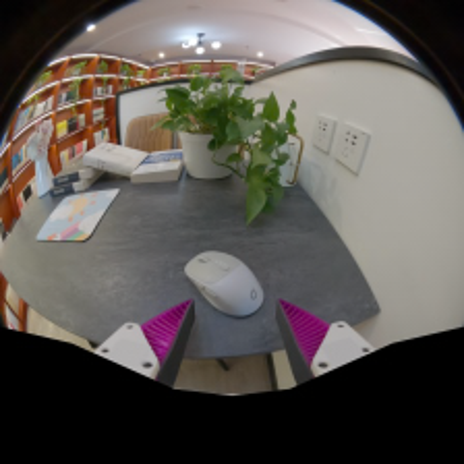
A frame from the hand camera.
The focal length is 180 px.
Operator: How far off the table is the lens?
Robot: 8.2 inches
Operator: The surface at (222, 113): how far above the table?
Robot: 7.2 inches
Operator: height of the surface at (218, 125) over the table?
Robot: 6.1 inches
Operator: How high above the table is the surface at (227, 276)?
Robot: 1.5 inches
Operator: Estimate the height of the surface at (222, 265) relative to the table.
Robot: 1.4 inches
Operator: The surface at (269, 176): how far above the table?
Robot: 2.9 inches
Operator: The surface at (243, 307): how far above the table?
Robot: 0.8 inches
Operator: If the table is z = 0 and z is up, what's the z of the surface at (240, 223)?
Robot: 0.0 inches
